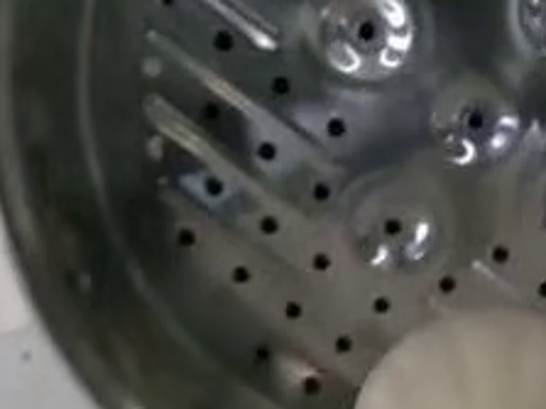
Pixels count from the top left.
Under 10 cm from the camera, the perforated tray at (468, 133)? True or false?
false

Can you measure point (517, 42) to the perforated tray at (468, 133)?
3.8 cm

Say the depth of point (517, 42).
29.5 cm

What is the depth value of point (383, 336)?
32.7 cm

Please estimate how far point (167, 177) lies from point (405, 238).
9.2 cm

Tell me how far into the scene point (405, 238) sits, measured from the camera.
31.8 cm

